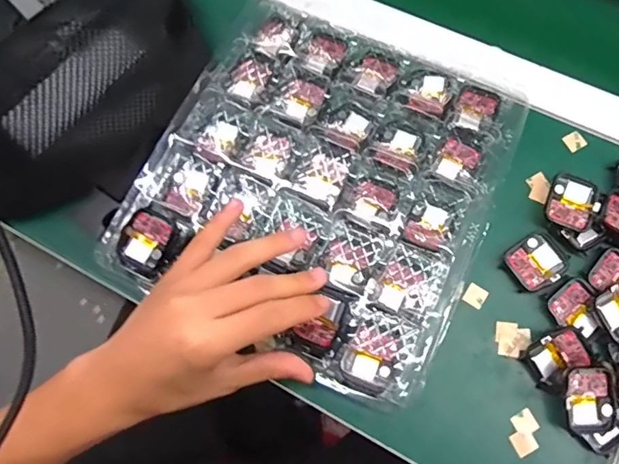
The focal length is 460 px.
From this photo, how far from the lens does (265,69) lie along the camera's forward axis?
406 mm

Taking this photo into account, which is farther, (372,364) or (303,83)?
(303,83)

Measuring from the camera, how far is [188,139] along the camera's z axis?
39.8cm

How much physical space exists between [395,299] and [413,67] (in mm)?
201

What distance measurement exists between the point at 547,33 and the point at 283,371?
0.592 meters

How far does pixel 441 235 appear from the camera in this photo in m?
0.340

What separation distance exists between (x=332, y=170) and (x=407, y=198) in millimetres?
66

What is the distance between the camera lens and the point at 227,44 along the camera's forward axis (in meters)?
0.417

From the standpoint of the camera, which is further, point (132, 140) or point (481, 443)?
point (132, 140)

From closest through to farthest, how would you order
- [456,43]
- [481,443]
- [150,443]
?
[481,443]
[456,43]
[150,443]

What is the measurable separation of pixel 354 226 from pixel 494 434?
0.181 m

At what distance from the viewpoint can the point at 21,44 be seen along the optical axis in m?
0.354

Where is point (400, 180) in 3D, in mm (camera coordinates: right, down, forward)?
(74, -42, 359)

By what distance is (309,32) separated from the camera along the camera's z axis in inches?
15.82

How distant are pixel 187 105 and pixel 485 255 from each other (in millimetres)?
276

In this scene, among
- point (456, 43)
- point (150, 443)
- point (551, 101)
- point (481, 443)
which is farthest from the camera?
point (150, 443)

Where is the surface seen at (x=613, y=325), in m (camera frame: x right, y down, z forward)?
(0.215, 0.067, 0.296)

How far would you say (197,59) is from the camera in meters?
0.413

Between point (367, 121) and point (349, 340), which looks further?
point (367, 121)

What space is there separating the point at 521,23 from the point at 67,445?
687 mm

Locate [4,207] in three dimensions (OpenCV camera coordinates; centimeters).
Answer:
(-23.6, -2.0, 40.1)

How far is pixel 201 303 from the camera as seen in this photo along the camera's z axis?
0.291 metres

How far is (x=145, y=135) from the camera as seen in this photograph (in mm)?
411
